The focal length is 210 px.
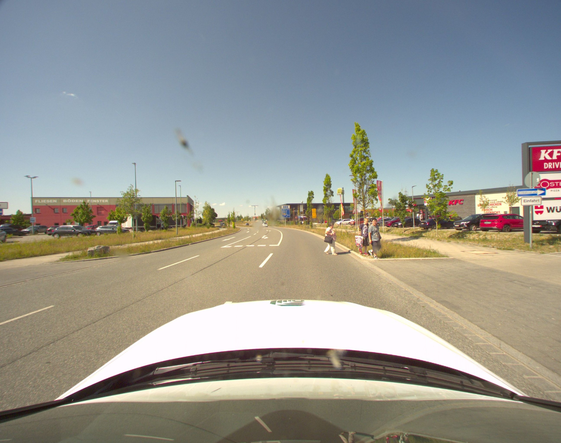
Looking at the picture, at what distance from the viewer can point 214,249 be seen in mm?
12249

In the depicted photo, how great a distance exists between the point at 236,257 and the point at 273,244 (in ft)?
16.8

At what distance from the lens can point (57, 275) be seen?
24.2ft

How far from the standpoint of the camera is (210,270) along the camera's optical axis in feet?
21.8

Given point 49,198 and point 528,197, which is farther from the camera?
point 49,198

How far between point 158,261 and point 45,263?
215 inches

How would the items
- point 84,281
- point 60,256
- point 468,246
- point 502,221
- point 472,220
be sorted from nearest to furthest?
1. point 84,281
2. point 468,246
3. point 60,256
4. point 502,221
5. point 472,220

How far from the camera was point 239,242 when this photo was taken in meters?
16.6

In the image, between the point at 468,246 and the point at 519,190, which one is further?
the point at 468,246

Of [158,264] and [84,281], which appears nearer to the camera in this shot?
[84,281]

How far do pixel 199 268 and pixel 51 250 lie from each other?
12.7m

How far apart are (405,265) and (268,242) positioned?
9924 mm

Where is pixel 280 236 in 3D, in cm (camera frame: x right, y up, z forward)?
(-37, -164, 2186)

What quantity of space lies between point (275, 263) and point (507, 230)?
21.9 m

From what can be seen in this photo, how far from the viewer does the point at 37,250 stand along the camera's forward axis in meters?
11.9

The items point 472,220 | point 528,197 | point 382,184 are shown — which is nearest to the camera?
point 528,197

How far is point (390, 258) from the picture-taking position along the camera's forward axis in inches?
299

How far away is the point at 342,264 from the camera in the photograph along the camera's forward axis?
23.6 ft

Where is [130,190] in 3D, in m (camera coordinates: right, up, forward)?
(-15.40, 3.00, 21.04)

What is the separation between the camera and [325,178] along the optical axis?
23532 millimetres

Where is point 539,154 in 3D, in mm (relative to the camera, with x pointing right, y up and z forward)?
(11171, 2828, 9181)

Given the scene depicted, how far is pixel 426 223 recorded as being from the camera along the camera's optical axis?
2606 centimetres

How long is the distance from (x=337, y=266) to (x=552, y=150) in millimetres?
11076
